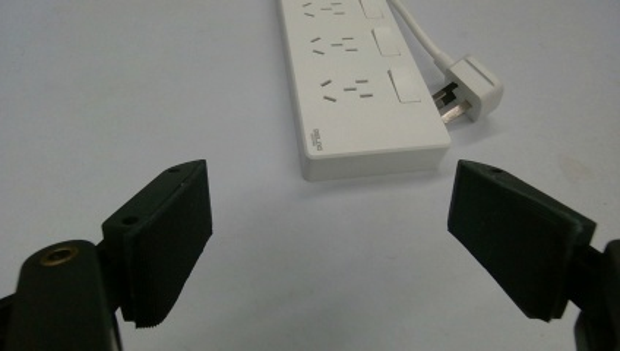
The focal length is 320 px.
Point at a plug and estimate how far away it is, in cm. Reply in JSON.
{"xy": [474, 88], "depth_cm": 19.8}
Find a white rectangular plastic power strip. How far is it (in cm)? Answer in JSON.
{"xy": [370, 127], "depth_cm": 18.6}
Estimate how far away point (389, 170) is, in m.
0.195
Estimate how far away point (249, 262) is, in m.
0.168
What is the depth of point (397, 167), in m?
0.193
